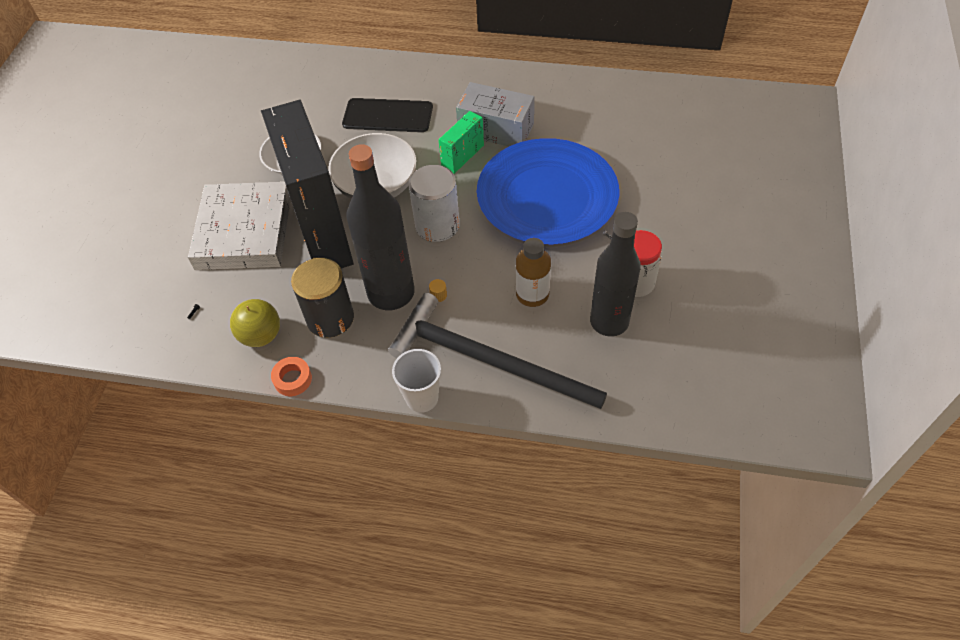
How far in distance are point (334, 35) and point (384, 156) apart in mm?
1674

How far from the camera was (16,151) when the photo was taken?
1514 mm

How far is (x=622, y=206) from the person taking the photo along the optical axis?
1.38 m

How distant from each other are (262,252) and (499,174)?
0.42m

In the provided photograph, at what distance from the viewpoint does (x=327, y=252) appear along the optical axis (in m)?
1.29

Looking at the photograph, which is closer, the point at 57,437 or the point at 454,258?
the point at 454,258

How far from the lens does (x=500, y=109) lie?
1431mm

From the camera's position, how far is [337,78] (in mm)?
1591

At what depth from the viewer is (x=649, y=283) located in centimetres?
125.0

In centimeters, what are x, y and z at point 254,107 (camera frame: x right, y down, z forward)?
(-42.4, -40.0, 155.5)

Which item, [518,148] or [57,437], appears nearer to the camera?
[518,148]

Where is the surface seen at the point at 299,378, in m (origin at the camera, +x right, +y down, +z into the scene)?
(-0.262, 0.085, 1.200)

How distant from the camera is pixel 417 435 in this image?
2042 millimetres

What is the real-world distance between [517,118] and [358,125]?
29.9cm

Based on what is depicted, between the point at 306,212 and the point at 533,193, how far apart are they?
15.76 inches

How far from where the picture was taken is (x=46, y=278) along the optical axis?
1346mm

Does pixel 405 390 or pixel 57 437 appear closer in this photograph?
pixel 405 390
